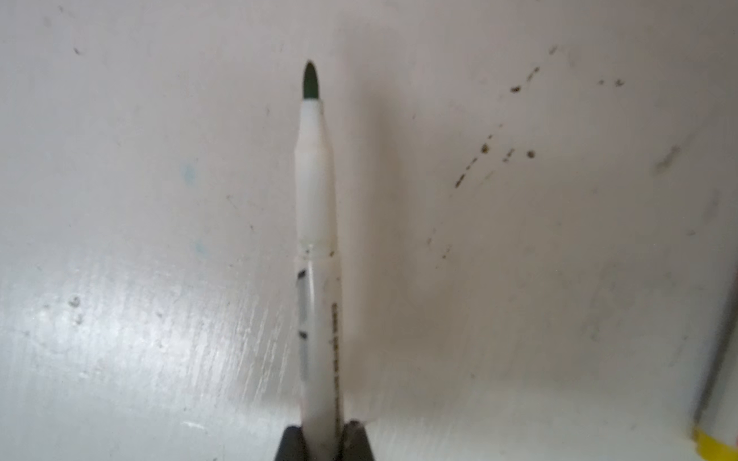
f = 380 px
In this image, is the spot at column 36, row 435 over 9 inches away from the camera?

No

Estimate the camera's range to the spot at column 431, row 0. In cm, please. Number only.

10

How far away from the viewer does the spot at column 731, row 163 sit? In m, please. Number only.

0.12

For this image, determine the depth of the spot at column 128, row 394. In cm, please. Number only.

10

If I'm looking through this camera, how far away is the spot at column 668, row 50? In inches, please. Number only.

4

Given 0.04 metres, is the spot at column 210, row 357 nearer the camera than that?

No

